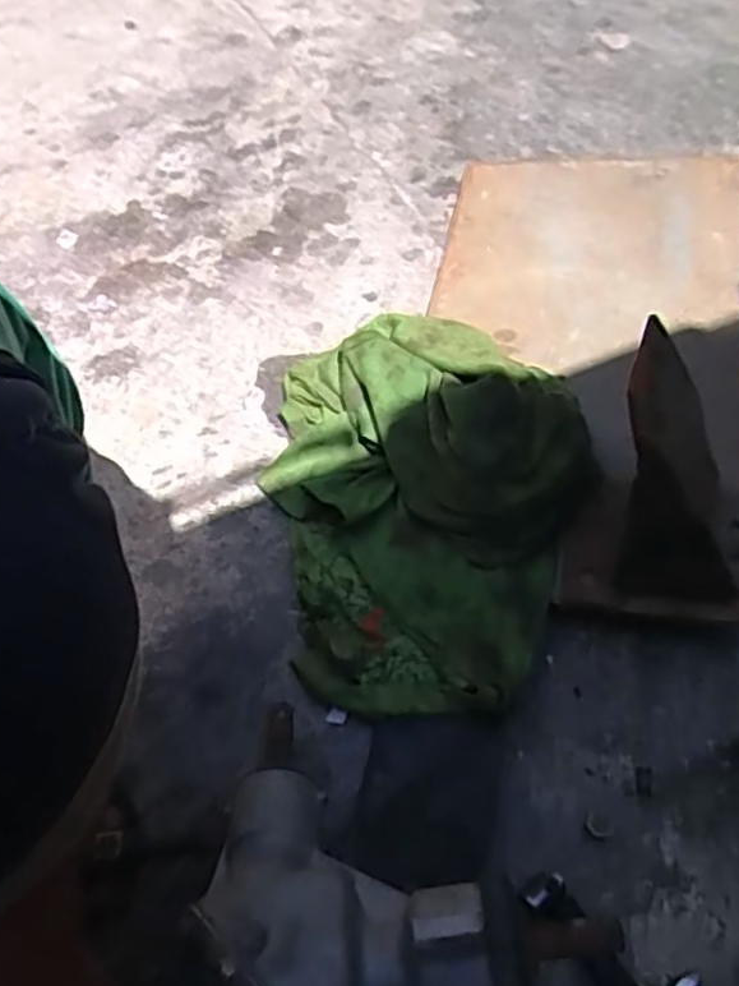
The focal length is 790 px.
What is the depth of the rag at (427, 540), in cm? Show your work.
Opposite edges: (422, 314), (422, 715)
Real span ≈ 28.0 cm
Span in the image = 715 - 314 = 401 px
Distance = focal length × real span / span in the image = 790 × 28.0 / 401 = 55.2 cm
